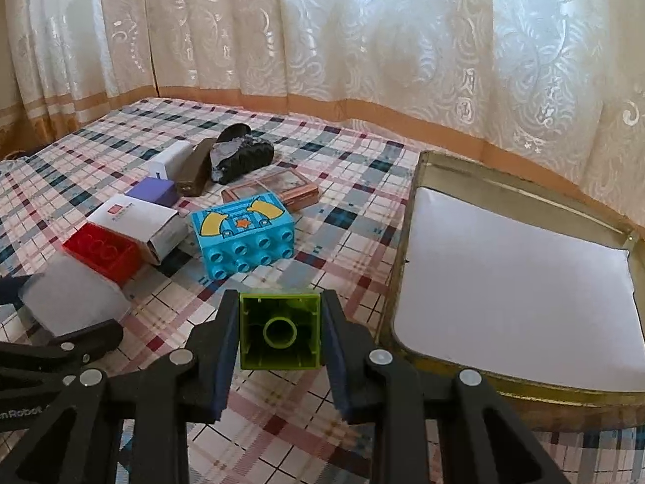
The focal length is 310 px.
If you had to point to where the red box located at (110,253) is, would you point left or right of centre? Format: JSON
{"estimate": "left"}
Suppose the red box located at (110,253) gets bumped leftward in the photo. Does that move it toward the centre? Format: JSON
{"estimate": "no"}
